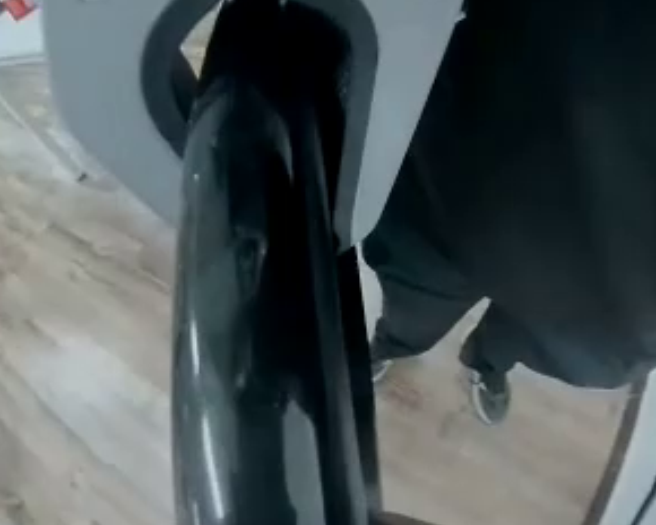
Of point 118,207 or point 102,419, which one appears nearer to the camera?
point 102,419

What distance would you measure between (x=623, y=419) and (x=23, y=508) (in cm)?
207.2

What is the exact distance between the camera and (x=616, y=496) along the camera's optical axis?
25.73 inches

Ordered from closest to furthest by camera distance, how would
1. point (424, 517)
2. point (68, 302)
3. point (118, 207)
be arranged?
point (424, 517) → point (68, 302) → point (118, 207)

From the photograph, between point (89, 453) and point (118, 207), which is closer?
point (89, 453)

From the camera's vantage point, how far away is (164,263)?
118.3 centimetres

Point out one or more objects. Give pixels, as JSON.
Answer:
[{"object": "folding chair", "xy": [259, 367]}]

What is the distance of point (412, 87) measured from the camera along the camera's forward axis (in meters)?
0.088

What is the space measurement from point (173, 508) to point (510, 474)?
1.007 meters

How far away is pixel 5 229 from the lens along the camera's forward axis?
53.59 inches

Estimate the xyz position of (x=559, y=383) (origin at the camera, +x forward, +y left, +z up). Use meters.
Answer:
(0.908, -0.730, -0.341)

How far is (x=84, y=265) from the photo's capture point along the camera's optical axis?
1206 millimetres

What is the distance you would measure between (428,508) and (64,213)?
185.0 cm

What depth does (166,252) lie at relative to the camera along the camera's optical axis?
1.207 meters

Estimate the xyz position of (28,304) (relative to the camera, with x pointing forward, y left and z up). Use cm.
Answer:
(113.9, 124.3, -10.9)

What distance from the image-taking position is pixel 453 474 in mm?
803

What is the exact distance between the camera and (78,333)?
106.2 cm

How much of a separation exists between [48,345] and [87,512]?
2.108 ft
